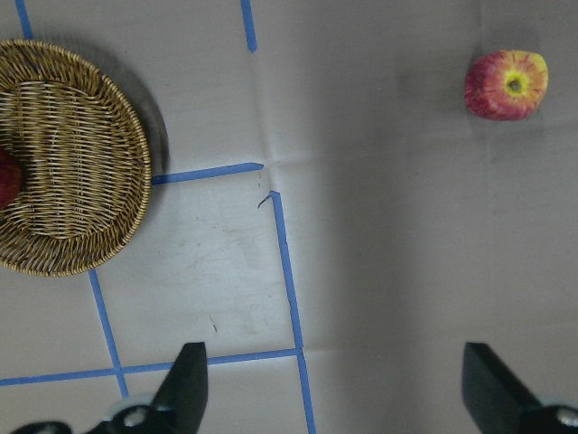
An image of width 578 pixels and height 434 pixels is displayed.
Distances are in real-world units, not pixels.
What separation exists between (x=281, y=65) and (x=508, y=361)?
1.469 feet

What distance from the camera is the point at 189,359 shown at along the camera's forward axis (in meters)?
0.13

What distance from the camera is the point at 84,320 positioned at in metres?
0.53

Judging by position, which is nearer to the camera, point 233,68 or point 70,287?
point 233,68

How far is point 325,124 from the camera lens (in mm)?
460

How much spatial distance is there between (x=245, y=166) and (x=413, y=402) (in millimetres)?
369

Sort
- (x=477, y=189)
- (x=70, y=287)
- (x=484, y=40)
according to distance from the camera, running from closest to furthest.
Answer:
(x=484, y=40) → (x=477, y=189) → (x=70, y=287)

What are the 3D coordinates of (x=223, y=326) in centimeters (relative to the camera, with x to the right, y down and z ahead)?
(-9.1, 13.8, 52.7)

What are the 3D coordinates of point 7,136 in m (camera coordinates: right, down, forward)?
(-0.325, -0.089, 0.472)

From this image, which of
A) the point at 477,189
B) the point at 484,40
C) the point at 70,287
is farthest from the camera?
the point at 70,287

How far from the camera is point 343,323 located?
0.52 metres

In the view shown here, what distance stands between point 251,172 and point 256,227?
2.55 inches

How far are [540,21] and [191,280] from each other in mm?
474

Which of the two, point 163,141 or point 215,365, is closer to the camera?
point 163,141

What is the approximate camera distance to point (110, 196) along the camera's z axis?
0.48 meters

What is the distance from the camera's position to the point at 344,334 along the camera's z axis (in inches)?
20.57

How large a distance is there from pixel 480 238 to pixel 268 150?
0.26 m

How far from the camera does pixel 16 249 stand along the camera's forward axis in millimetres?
484

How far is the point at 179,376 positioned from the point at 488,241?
0.45 meters

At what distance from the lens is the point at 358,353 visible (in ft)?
1.73

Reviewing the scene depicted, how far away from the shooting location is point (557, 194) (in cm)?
47.0

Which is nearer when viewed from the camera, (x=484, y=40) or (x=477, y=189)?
(x=484, y=40)

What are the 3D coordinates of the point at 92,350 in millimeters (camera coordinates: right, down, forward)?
(-263, 172, 542)
